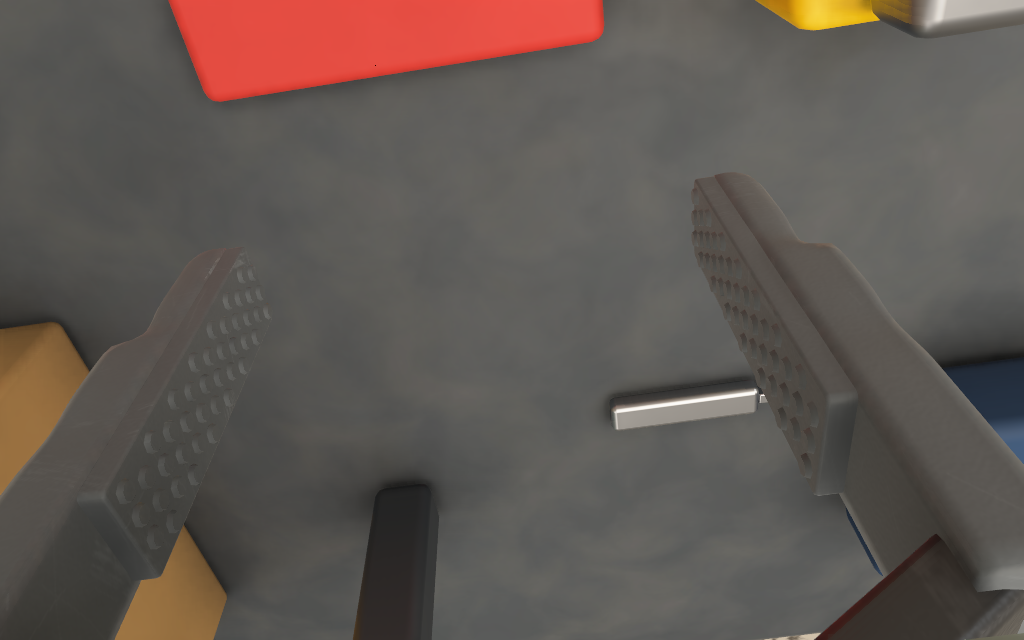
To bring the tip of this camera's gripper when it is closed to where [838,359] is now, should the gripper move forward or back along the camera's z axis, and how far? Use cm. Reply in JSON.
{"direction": "back", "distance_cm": 5.2}

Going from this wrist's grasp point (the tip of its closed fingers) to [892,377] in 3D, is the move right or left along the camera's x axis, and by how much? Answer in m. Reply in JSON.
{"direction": "right", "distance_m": 0.048}

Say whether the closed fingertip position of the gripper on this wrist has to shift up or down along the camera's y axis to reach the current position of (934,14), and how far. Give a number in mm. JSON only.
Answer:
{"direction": "up", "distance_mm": 58}

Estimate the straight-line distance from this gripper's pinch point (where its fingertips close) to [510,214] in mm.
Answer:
160

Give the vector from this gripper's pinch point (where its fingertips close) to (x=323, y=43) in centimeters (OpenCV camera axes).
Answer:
(-5.5, -7.9, 10.6)

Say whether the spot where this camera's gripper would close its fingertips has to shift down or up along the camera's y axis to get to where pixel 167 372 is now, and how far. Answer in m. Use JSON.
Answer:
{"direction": "down", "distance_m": 0.020}

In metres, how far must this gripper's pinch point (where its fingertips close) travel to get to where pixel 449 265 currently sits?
0.17

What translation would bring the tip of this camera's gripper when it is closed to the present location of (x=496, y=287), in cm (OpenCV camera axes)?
(0.1, -0.1, 17.6)

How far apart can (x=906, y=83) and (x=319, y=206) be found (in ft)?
0.74

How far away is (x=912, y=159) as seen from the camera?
28.4cm

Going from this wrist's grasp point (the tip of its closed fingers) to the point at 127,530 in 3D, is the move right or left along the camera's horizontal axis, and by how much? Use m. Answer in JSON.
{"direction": "left", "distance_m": 0.039}

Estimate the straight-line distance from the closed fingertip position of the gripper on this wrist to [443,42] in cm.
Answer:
13.4

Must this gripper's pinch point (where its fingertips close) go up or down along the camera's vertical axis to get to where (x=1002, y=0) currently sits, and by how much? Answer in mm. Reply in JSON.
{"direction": "up", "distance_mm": 60}

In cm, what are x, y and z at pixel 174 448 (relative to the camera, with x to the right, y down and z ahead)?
(-4.6, 1.8, 9.8)

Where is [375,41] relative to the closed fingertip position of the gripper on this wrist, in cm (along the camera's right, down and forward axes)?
(-3.8, -7.9, 10.6)

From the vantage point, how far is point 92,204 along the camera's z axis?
11.11 inches

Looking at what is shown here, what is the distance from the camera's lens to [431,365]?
0.33 m

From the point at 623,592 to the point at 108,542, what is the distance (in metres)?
0.39

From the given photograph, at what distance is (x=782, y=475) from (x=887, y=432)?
0.34m

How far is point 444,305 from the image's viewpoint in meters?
0.32
